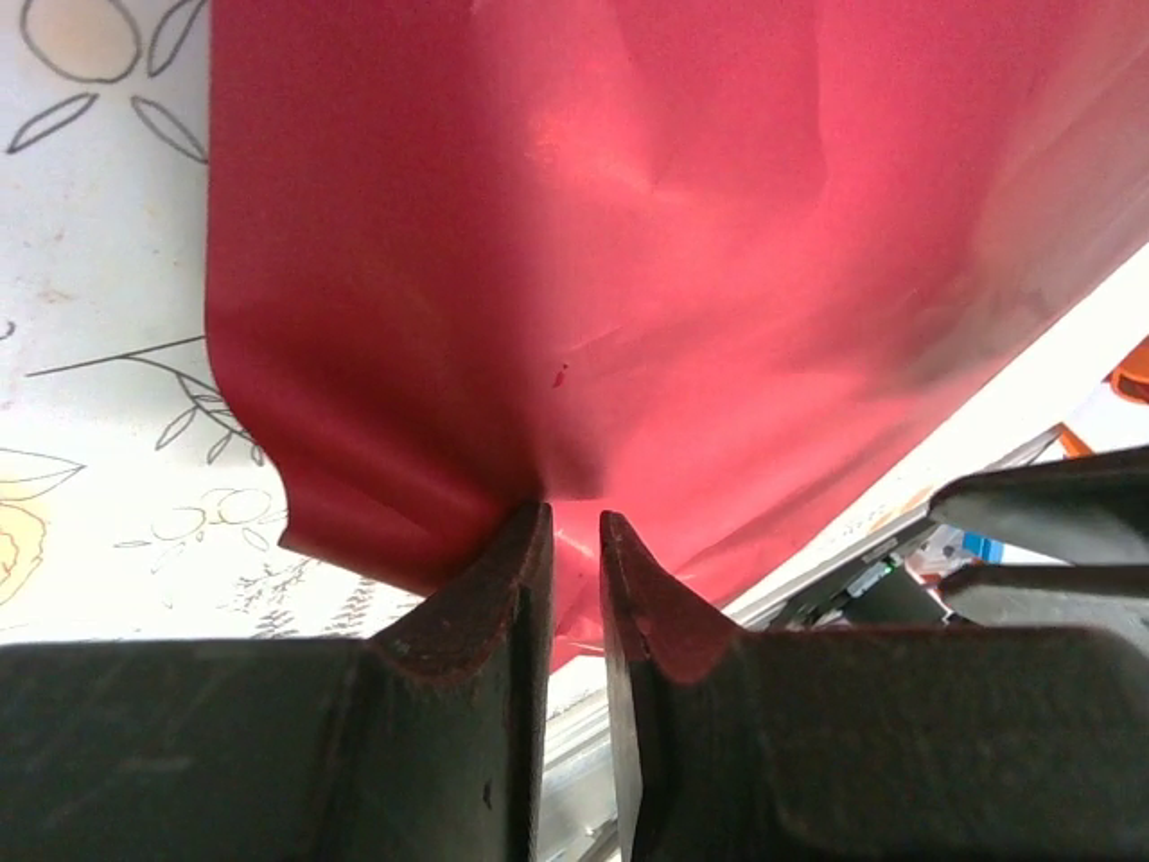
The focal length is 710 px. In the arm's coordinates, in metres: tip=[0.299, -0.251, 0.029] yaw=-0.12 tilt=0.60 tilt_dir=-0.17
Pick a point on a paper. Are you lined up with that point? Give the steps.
Paper: at (593, 272)
Going straight down, the gripper lands at: (552, 494)
Offset right in the image ≈ 0.011 m
Offset up in the image ≈ 0.055 m
Image right, in the arm's axes = (cos(yaw), sin(yaw)) = (cos(-0.12), sin(-0.12)) = (0.993, -0.120)
Image up, in the arm's axes = (-sin(yaw), cos(yaw)) = (0.120, 0.993)
Move = offset right × image right + offset up × image up = 0.011 × (0.993, -0.120) + 0.055 × (0.120, 0.993) = (0.018, 0.053) m
Target = tip + move = (0.299, -0.251) + (0.018, 0.053) = (0.317, -0.198) m
Distance to move = √(0.018² + 0.053²) = 0.056 m
Lined up (within 0.02 m)? 0.056 ≥ 0.02, so no
